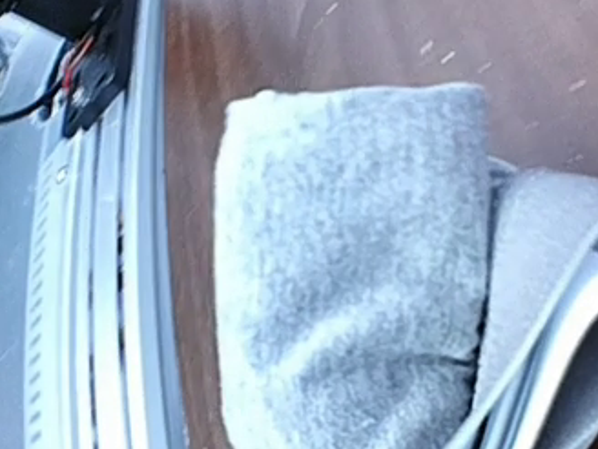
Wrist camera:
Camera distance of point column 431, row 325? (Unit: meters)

Point column 431, row 325 sits about 0.091 meters away.

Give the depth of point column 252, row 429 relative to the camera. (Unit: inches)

Around 3.6 inches.

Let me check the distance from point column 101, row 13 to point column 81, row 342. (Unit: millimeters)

About 213 millimeters apart.

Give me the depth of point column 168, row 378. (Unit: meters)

That's 0.227 meters.

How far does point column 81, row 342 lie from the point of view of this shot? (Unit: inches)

The camera is 11.1 inches from point column 81, row 342.

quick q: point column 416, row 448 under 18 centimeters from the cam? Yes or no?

Yes

